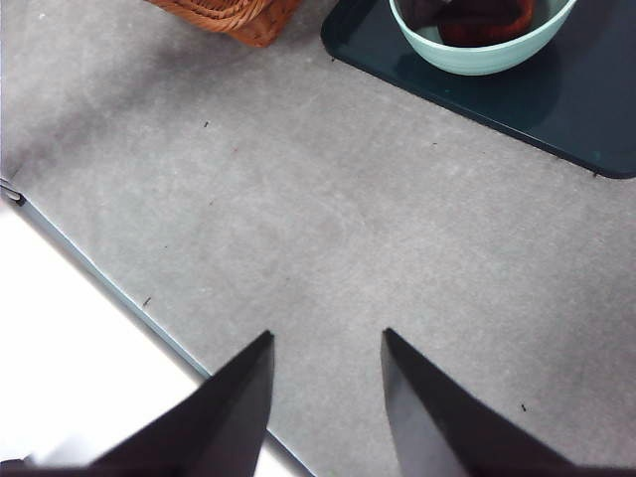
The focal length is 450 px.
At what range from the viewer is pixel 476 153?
0.309 m

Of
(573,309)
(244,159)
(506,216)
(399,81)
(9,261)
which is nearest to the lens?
(573,309)

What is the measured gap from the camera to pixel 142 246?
36.7 centimetres

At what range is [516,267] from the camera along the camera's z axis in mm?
278

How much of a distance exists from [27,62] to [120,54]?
0.131 meters

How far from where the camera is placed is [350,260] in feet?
1.018

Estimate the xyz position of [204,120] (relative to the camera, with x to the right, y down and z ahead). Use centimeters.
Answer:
(-10.6, -10.1, 39.0)

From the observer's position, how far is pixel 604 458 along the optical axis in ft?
0.770

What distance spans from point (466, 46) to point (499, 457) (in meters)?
0.308

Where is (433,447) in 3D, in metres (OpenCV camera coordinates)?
(0.019, 0.037, 0.079)

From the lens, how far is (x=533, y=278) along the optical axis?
10.75 inches

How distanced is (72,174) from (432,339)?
353 mm

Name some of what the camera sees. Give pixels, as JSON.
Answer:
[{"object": "bowl", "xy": [481, 46]}]

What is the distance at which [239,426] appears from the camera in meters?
0.089

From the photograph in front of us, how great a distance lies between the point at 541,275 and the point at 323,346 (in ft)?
0.469

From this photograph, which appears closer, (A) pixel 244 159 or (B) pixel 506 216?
(B) pixel 506 216

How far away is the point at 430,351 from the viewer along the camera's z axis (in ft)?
0.909

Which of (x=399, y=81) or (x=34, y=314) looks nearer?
(x=399, y=81)
